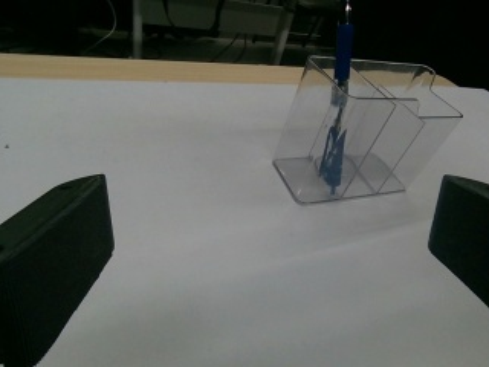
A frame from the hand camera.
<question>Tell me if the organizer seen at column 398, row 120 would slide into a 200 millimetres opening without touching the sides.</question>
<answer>yes</answer>
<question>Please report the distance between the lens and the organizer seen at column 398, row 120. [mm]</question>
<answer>237</answer>
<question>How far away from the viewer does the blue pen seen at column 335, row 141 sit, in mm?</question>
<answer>233</answer>
